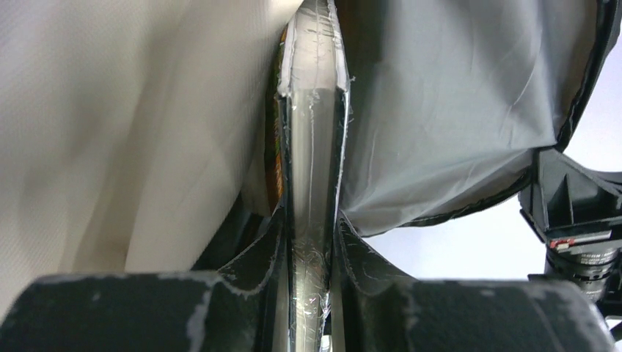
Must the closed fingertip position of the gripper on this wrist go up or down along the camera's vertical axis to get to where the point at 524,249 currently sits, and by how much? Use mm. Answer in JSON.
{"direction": "down", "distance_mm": 145}

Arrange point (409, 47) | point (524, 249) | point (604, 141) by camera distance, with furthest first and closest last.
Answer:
point (524, 249)
point (604, 141)
point (409, 47)

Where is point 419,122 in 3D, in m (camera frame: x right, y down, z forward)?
(0.079, -0.042, 0.243)

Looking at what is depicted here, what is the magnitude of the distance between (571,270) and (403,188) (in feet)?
0.660

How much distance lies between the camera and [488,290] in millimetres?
33

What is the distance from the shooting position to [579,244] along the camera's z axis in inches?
11.33

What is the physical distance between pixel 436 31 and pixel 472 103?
6.3 centimetres

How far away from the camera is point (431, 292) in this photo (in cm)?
3.2

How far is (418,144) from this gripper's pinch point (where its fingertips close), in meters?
0.141

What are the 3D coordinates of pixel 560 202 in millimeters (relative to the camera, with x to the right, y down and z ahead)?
(227, 24, 291)

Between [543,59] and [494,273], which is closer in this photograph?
[543,59]

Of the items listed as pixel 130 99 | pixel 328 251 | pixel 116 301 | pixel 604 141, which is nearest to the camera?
pixel 116 301

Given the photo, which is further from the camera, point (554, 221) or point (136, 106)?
point (554, 221)

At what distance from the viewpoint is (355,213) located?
324mm

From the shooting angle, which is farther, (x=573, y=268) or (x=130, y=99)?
(x=573, y=268)

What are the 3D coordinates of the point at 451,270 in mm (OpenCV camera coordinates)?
(328, 227, 764)

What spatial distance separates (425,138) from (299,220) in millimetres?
185

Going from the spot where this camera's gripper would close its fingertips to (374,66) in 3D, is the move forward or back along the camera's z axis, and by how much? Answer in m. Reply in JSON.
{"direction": "forward", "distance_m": 0.072}

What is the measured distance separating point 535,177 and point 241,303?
321mm

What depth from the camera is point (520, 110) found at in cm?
23.9

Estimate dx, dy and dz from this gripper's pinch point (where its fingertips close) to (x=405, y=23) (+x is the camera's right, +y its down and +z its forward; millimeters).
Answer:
(59, -116, 51)

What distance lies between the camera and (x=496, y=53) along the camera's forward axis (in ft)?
0.702

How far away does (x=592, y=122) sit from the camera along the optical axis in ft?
1.927

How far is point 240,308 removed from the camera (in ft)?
0.140

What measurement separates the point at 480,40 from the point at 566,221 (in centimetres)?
20.1

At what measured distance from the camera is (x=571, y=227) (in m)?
0.290

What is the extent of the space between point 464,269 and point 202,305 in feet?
2.749
